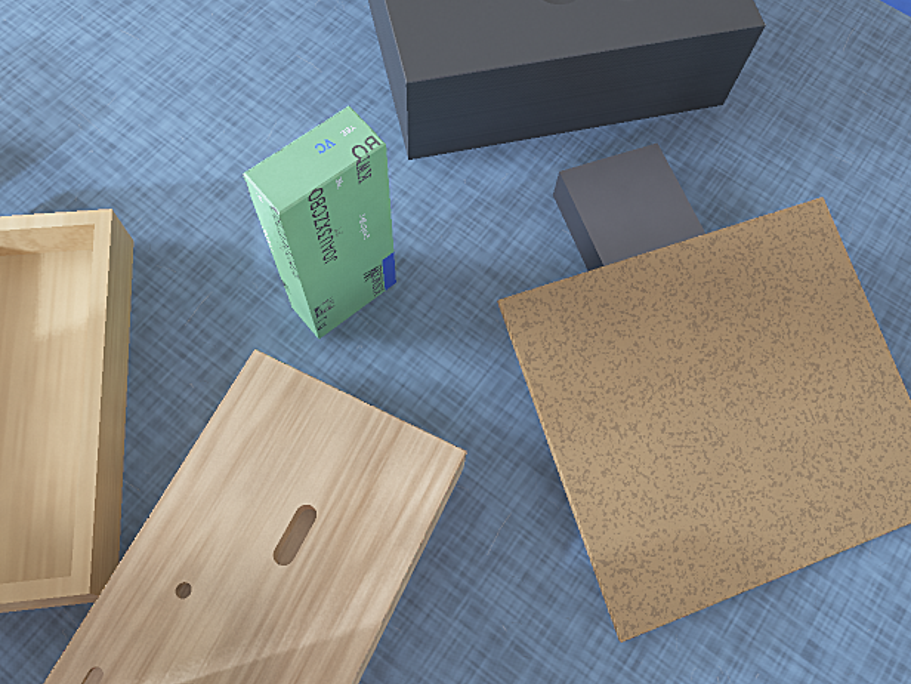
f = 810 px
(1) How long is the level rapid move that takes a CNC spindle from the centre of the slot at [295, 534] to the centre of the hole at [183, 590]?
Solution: roughly 47 millimetres
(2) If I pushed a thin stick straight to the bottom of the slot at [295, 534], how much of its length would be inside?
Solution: roughly 11 millimetres
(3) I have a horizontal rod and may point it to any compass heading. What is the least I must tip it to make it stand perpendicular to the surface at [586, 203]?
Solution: roughly 90 deg
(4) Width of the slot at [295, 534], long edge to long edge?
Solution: roughly 9 millimetres
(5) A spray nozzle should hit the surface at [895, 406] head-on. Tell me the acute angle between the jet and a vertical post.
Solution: roughly 12 deg
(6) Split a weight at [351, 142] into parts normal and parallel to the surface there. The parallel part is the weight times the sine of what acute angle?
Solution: roughly 0 deg
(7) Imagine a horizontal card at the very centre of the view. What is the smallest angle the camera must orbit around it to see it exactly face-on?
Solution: roughly 22 deg
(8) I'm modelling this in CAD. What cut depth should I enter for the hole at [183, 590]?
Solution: roughly 6 millimetres
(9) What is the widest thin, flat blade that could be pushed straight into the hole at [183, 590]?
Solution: roughly 6 millimetres
